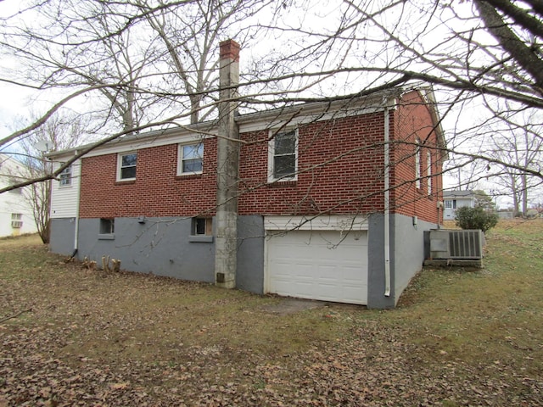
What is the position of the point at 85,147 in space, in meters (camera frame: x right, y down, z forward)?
(-6.88, -2.09, 13.27)

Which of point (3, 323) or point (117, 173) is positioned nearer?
point (3, 323)

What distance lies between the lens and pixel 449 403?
4.33 m

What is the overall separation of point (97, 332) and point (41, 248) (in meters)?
13.2

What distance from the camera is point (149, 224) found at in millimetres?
12445

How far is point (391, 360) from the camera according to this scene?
221 inches

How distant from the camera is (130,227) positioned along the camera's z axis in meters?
13.0

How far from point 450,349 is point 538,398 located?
1.52m

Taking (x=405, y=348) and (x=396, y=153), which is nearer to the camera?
(x=405, y=348)

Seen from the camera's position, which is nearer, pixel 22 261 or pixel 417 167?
pixel 417 167

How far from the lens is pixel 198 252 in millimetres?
11250

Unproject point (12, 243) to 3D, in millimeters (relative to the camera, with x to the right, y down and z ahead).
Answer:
(-14748, 2293, 20438)

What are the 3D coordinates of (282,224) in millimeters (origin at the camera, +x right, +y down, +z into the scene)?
(317, 575, 9938)

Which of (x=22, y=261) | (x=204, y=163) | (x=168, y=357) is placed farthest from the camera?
(x=22, y=261)

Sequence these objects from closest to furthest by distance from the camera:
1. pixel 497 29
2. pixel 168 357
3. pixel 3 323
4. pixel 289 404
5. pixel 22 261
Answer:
pixel 497 29
pixel 289 404
pixel 168 357
pixel 3 323
pixel 22 261

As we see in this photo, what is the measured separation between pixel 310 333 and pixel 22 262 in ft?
39.8

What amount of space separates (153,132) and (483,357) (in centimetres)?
1095

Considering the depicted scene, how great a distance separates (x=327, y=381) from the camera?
493 cm

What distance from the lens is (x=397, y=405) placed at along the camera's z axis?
14.1 feet

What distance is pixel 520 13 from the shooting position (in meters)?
3.21

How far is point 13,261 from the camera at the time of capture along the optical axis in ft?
44.5

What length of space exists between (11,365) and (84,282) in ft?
20.2

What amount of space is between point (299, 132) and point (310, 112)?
699 millimetres
